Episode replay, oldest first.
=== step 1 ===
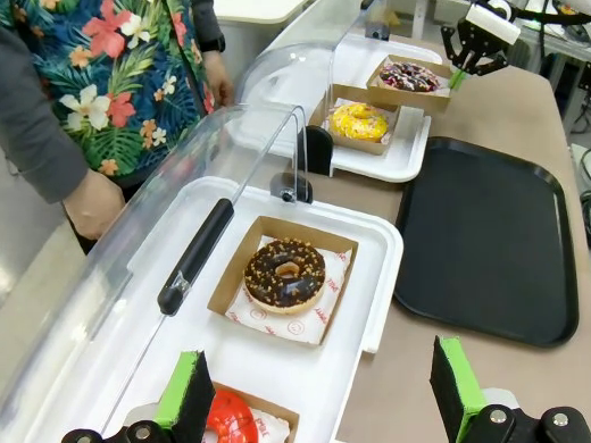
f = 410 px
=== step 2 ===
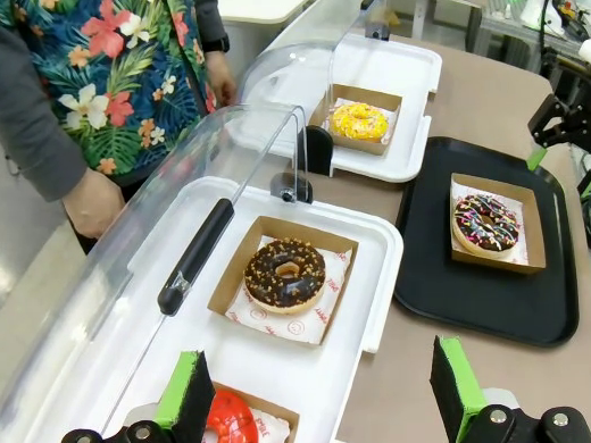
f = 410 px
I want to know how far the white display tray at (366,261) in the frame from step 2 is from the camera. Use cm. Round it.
50 cm
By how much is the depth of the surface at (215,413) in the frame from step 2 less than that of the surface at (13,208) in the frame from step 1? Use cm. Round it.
138 cm
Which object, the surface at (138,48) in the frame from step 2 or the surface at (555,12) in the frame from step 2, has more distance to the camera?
the surface at (555,12) in the frame from step 2
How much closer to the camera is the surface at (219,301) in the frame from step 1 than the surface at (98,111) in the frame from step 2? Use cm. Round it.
10 cm
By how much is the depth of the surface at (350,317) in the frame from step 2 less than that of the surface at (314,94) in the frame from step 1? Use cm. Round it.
17 cm
